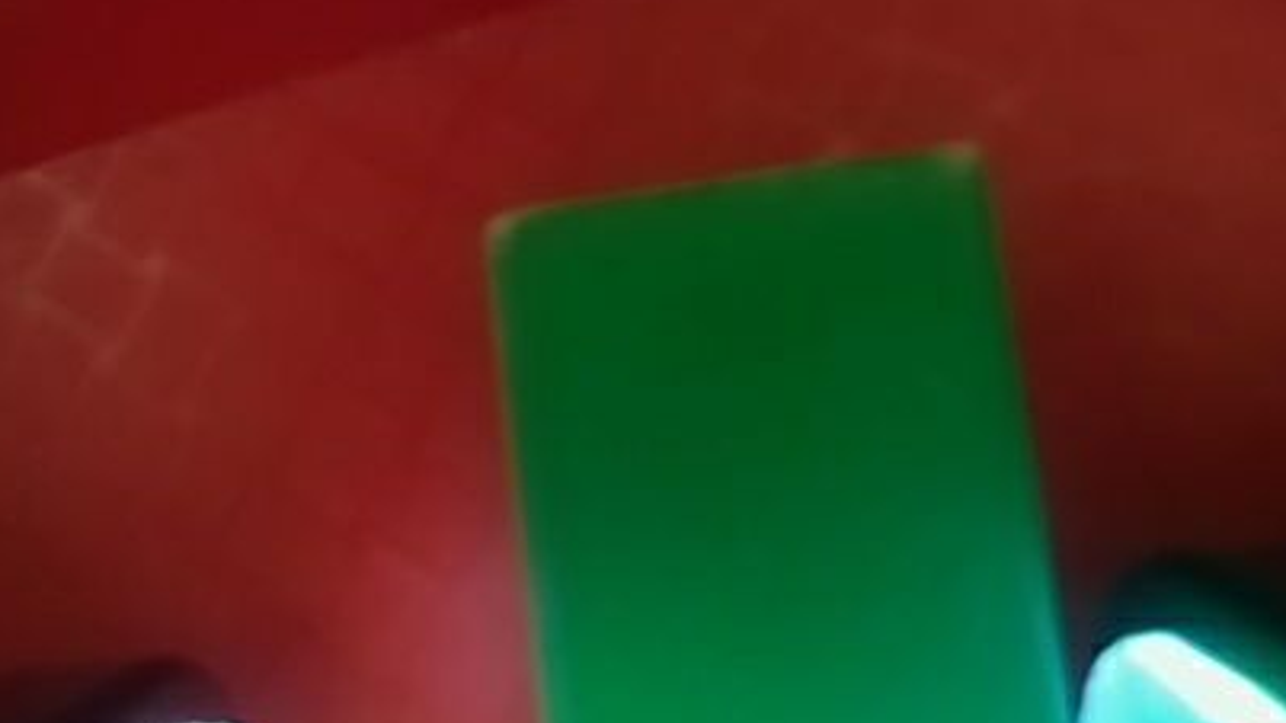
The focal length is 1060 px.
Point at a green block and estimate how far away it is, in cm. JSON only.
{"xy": [794, 603], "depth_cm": 7.0}
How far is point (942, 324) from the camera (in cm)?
7.0
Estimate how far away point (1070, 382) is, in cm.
8.6
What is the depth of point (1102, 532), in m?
0.084
